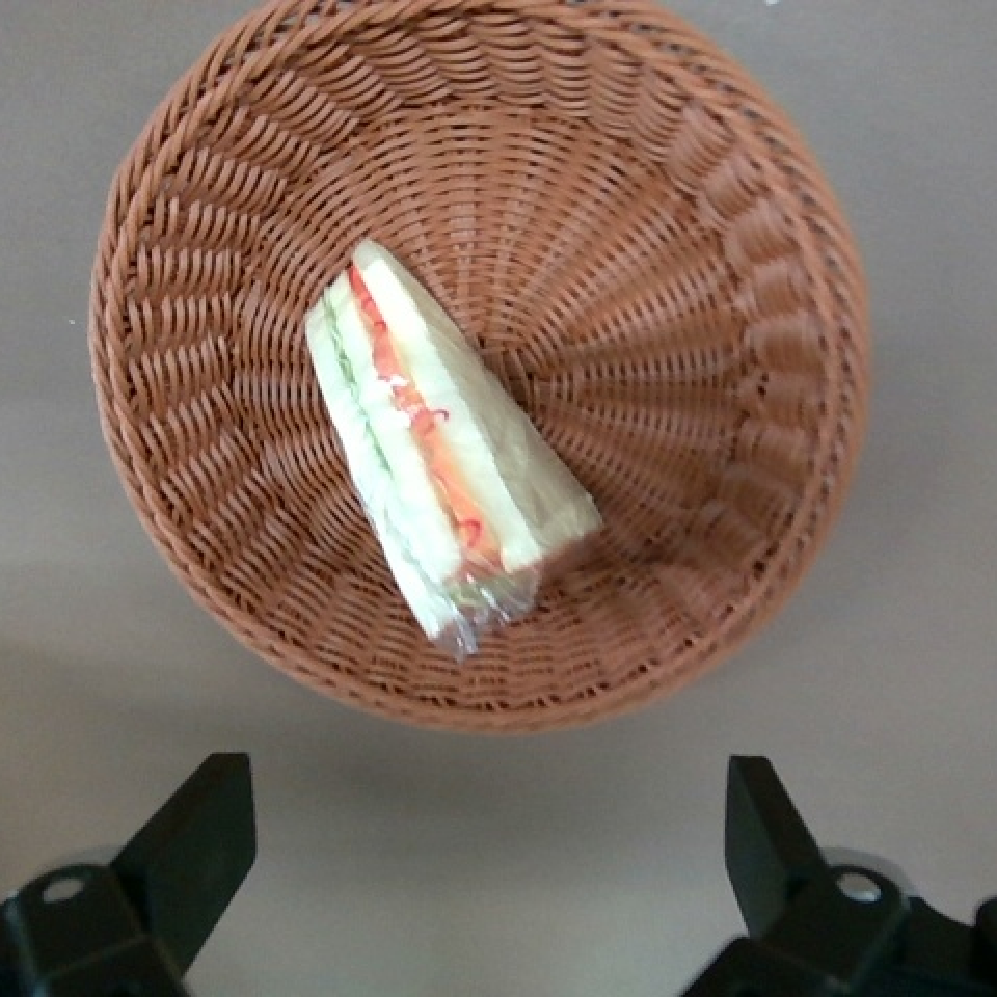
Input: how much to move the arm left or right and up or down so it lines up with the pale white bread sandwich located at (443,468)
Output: The offset is 24 millimeters left and 48 millimeters up.
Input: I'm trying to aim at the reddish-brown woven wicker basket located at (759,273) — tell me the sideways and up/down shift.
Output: Translate 91 millimeters right and 117 millimeters up.
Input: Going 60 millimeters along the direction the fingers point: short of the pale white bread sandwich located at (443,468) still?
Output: Yes
